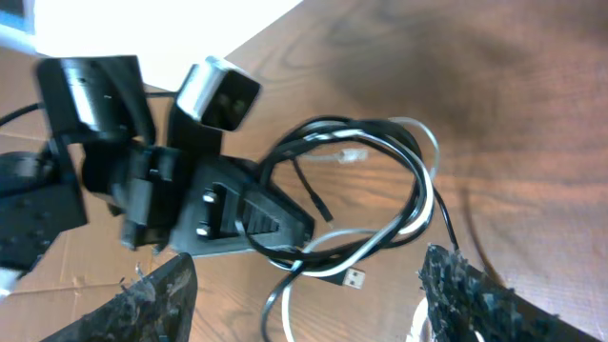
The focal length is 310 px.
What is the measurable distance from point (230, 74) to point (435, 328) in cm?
17.4

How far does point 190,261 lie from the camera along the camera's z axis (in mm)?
96

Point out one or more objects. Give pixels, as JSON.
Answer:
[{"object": "USB plug", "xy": [354, 278]}]

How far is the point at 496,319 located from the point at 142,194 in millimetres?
181

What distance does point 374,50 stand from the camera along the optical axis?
1.287ft

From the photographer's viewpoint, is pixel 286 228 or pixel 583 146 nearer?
pixel 286 228

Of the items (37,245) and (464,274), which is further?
(37,245)

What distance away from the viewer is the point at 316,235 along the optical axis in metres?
0.42

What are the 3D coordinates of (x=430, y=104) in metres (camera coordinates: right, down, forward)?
(0.132, -0.070, 0.324)

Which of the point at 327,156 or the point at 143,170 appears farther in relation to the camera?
the point at 327,156

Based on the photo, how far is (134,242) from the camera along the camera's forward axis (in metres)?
0.18

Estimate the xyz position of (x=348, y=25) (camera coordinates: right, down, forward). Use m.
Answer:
(0.062, -0.206, 0.436)

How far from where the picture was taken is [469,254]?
275 mm

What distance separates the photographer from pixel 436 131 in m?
0.31

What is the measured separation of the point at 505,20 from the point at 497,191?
156mm

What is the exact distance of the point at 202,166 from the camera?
193mm

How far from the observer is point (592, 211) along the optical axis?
219mm

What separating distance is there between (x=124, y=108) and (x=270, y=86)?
38.1 cm
